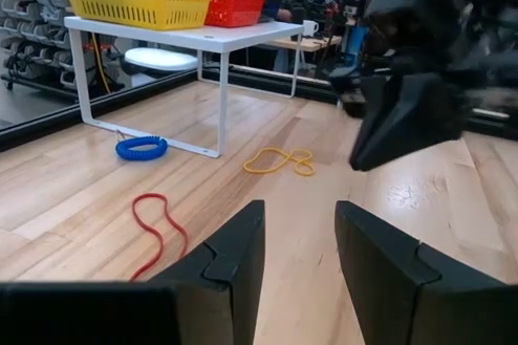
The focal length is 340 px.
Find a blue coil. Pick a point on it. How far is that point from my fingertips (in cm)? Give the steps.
Where the fingertips would meet: at (302, 218), depth ≈ 11.0 cm
Blue coil: at (134, 155), depth ≈ 38.6 cm
Ahead = object depth - fingertip depth = 38.6 - 11.0 = 27.6 cm
Right of the fingertips ≈ -16.5 cm
Down from the fingertips ≈ -2.3 cm
Straight-line distance = sqrt(ahead^2 + right^2 + down^2) = sqrt(27.6^2 + (-16.5)^2 + (-2.3)^2) = 32.2 cm
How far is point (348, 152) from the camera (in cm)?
46.8
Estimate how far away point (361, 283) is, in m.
0.083
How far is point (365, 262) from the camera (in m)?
0.080
